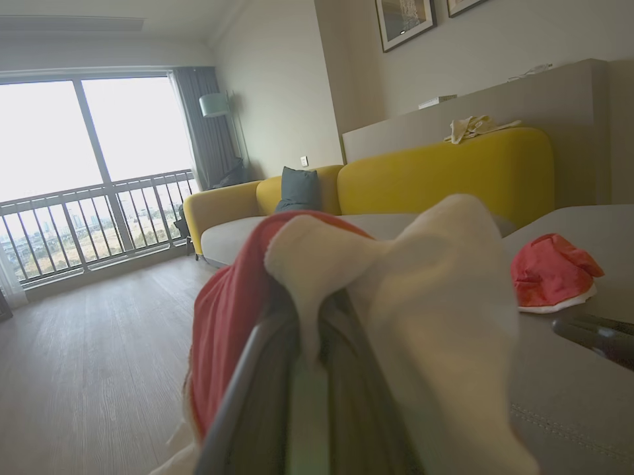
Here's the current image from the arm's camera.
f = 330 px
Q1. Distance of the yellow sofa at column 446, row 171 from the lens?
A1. 1.40 metres

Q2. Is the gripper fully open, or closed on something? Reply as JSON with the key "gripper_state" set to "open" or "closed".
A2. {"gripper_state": "closed"}

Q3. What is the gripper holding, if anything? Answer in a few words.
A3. A red and white cloth item

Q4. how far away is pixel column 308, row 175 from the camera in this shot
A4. 2.05 metres

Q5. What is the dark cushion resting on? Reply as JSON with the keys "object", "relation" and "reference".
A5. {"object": "dark cushion", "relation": "on", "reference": "yellow sofa"}

